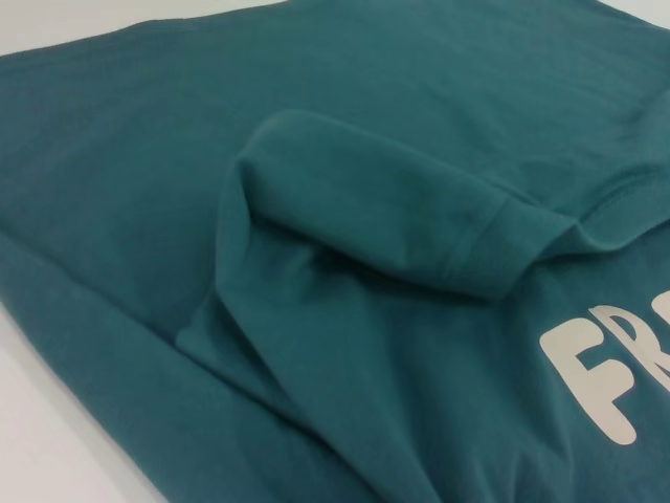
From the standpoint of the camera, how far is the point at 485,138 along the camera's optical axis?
37.1cm

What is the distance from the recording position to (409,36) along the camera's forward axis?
45.7cm

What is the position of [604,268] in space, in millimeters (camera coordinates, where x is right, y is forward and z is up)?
(128, 298, -6)

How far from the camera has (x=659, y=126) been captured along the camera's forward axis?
1.281 feet

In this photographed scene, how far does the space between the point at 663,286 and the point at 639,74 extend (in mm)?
212

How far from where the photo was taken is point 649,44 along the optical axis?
47.9 cm

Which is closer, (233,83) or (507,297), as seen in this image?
(507,297)

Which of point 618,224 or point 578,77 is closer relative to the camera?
point 618,224

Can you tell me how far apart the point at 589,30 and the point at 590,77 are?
0.249ft

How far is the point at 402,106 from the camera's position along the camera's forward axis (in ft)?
1.28

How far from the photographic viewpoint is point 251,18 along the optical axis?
0.46m

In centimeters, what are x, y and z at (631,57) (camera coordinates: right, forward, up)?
(21.7, 46.0, 14.2)

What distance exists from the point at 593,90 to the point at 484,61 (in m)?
0.07

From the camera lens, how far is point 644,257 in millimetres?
306

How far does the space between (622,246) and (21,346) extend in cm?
26.8

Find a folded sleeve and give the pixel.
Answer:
(398, 210)

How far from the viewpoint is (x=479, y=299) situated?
279mm

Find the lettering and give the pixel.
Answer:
(607, 377)

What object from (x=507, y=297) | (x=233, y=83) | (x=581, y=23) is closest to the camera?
(x=507, y=297)
